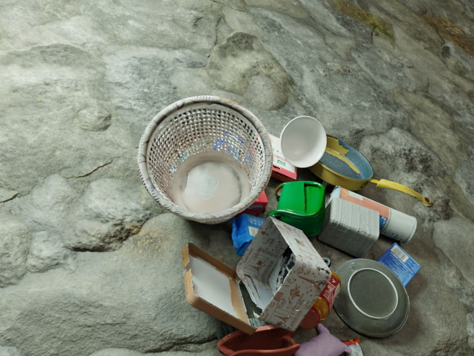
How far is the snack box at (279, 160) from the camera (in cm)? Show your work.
Edges: (279, 137), (282, 181)
True size across the view: about 10.4 cm
Size in pixels = sqrt((282 - 279)^2 + (181 - 137)^2) = 44 px
Focal length: about 520 px
Depth = focal length * true size / size in pixels = 520 * 10.4 / 44 = 122.9 cm
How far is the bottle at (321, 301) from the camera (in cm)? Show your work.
Edges: (338, 276), (306, 329)
True size across the view: about 11.6 cm
Size in pixels = sqrt((338 - 306)^2 + (329 - 276)^2) = 62 px
Depth = focal length * true size / size in pixels = 520 * 11.6 / 62 = 97.3 cm
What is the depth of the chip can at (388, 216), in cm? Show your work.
Edges: (330, 197), (414, 232)
True size across the view: about 22.1 cm
Size in pixels = sqrt((414 - 330)^2 + (232 - 197)^2) = 91 px
Depth = focal length * true size / size in pixels = 520 * 22.1 / 91 = 126.3 cm
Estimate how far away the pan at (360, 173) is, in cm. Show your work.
Edges: (325, 148), (431, 206)
True size across the view: about 30.1 cm
Size in pixels = sqrt((431 - 325)^2 + (206 - 148)^2) = 121 px
Depth = focal length * true size / size in pixels = 520 * 30.1 / 121 = 129.4 cm
